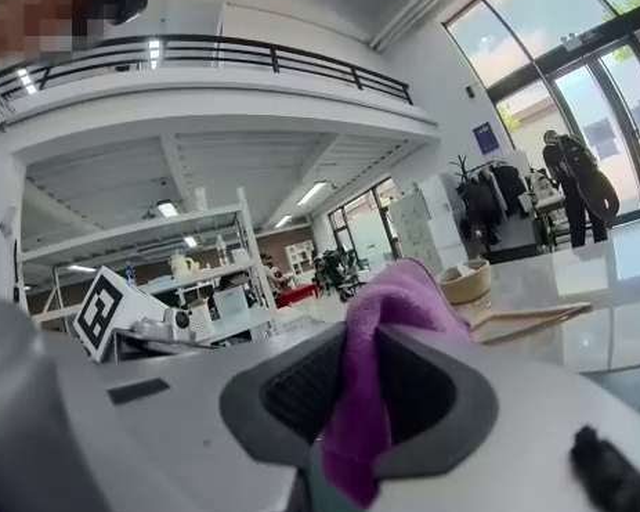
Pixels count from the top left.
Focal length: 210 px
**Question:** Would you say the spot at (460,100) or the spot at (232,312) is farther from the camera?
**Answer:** The spot at (460,100).

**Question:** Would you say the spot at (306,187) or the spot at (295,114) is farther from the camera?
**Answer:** The spot at (306,187).

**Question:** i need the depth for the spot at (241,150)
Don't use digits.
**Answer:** Two hundred sixty centimetres.

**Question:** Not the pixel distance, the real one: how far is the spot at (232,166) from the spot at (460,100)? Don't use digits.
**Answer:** Three hundred eighty-nine centimetres.

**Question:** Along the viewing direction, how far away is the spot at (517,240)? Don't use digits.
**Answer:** Two hundred twenty-nine centimetres.

